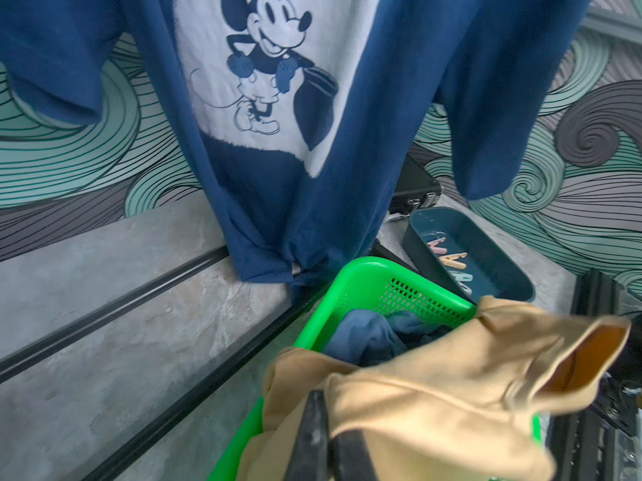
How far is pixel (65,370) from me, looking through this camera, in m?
Roughly 0.32 meters from the viewpoint.
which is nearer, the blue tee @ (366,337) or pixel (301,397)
Pixel (301,397) is closest.
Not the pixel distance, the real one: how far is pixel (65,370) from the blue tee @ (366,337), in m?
roughly 0.36 meters
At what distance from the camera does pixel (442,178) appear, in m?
Its depth is about 0.85 meters.
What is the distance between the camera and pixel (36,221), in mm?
The camera is 428 millimeters from pixel (36,221).
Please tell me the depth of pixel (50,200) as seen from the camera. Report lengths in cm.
Maybe 43 centimeters.
